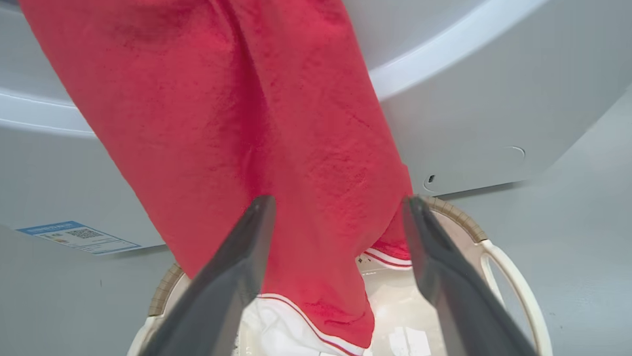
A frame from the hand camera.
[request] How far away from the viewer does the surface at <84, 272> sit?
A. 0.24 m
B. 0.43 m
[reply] B. 0.43 m
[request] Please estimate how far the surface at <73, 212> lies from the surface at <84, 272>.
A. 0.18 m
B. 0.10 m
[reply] A. 0.18 m
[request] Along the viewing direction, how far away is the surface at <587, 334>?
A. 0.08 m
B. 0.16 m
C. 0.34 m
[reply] C. 0.34 m
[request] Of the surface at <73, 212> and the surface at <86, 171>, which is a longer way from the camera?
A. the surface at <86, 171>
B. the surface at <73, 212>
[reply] B. the surface at <73, 212>
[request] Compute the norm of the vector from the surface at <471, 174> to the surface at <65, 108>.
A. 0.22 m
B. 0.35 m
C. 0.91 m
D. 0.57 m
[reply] B. 0.35 m
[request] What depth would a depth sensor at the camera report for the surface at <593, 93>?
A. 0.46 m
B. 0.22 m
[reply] B. 0.22 m
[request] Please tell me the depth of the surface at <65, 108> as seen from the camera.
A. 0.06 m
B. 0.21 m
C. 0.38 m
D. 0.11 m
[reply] B. 0.21 m
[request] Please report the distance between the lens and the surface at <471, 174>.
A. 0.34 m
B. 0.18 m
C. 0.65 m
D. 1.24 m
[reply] A. 0.34 m
